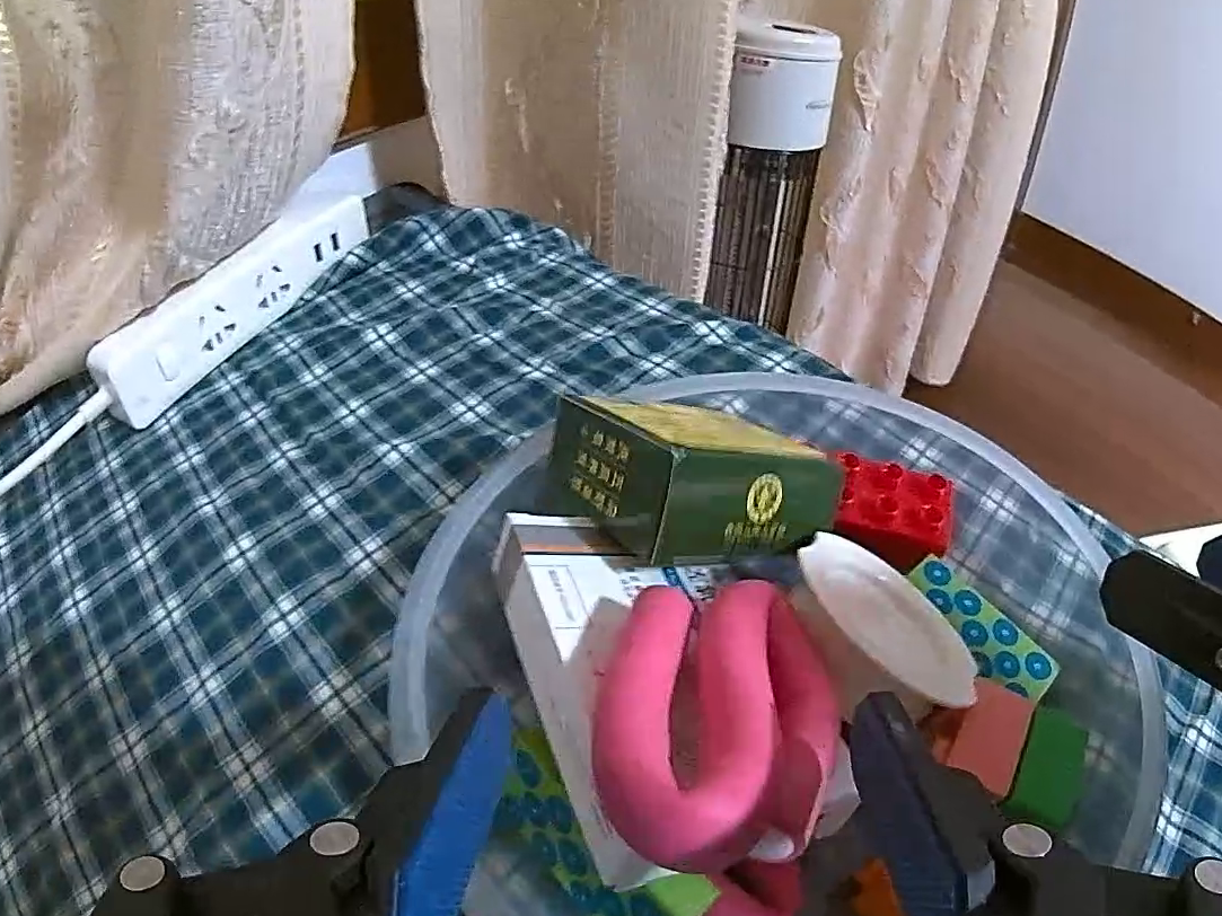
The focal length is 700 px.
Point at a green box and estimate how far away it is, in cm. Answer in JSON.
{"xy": [689, 481], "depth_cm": 16.9}
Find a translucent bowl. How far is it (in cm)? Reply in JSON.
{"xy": [984, 456], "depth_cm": 23.5}
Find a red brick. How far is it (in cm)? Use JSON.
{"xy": [902, 502], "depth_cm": 22.7}
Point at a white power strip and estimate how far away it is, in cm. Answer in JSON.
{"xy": [233, 314], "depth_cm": 29.6}
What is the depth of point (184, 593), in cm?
20.8
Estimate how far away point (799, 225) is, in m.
0.59
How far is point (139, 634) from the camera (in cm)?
19.5
